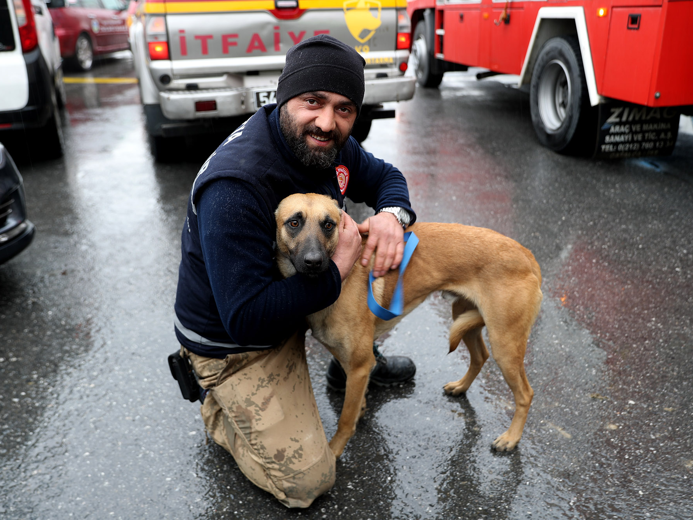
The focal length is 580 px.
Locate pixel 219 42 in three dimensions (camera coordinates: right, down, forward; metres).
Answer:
(-1.17, -2.01, 5.36)

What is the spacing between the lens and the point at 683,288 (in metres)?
3.76

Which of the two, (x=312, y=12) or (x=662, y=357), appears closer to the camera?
(x=662, y=357)

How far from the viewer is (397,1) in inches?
229

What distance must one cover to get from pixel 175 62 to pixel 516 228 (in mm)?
3380

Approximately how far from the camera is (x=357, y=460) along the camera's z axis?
2.52 meters

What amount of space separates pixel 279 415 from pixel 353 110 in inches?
49.2

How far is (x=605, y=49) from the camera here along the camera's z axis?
5.43 m

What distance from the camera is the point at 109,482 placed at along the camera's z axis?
237cm

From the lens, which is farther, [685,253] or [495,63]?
[495,63]

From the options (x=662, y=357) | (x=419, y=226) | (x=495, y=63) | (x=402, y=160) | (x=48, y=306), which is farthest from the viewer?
(x=495, y=63)

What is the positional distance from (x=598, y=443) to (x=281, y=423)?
1.38m

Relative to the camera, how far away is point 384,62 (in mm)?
5941

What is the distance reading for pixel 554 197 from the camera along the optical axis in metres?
5.35

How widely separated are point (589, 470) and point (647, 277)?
1971 mm

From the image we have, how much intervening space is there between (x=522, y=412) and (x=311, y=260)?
1230 millimetres

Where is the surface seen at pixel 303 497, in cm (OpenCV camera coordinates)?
(-16, 91, 223)

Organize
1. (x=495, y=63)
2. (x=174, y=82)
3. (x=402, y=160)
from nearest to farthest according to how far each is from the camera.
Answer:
(x=174, y=82), (x=402, y=160), (x=495, y=63)

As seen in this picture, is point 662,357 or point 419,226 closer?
point 419,226

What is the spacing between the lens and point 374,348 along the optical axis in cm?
301

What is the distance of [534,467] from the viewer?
244cm

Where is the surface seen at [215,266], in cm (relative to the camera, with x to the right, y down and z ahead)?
(-45, 2, 200)

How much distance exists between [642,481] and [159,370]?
2.34 metres
